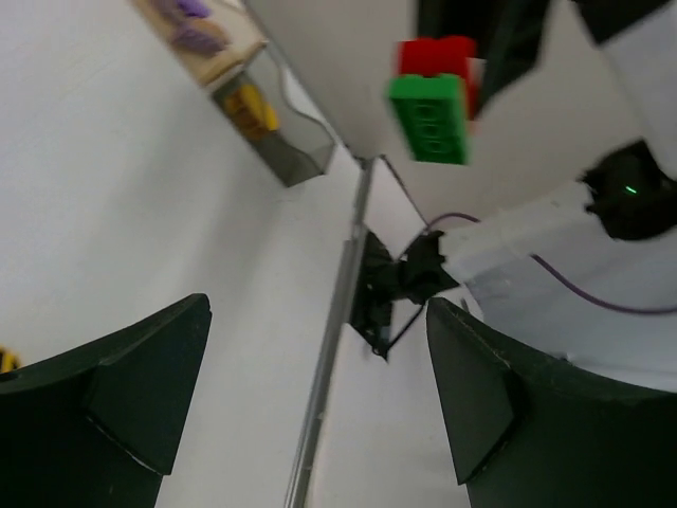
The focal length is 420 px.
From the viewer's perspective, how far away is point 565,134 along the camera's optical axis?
0.741 metres

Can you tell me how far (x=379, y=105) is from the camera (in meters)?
0.776

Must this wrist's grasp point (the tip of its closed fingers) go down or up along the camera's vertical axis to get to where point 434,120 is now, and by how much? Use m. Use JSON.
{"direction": "up", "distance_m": 0.080}

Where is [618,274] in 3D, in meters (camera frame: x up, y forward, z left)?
(-0.043, 1.058, -0.741)

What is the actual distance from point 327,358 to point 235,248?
0.198 metres

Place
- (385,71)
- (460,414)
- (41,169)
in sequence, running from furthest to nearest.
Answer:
(385,71)
(41,169)
(460,414)

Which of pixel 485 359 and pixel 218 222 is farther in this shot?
pixel 218 222

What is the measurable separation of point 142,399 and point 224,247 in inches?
14.38

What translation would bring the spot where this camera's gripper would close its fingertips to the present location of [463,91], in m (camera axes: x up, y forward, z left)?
(0.091, 0.034, -0.065)

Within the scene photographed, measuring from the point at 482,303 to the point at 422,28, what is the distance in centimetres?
112.1

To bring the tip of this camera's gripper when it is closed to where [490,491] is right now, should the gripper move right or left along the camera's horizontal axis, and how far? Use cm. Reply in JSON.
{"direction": "right", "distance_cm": 4.0}

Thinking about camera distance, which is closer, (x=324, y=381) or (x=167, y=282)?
(x=167, y=282)

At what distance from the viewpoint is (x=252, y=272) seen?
47.9 cm

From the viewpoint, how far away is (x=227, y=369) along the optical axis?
415mm

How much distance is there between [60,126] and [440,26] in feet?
1.002

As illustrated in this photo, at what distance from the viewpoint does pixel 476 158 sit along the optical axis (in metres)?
0.817

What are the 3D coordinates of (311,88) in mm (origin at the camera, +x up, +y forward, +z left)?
(317, 775, 36)

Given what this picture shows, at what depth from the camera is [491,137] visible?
77.6cm

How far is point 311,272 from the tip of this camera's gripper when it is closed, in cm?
42.3

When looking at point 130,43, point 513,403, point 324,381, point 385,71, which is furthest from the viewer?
point 385,71

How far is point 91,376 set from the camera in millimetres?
79

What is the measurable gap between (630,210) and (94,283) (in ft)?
1.666

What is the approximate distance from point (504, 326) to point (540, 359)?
1390mm

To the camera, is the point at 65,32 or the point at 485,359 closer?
the point at 485,359

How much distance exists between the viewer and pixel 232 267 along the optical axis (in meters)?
0.456

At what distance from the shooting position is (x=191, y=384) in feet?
0.440

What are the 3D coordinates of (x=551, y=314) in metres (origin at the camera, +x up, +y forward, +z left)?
(-0.175, 1.270, -0.681)
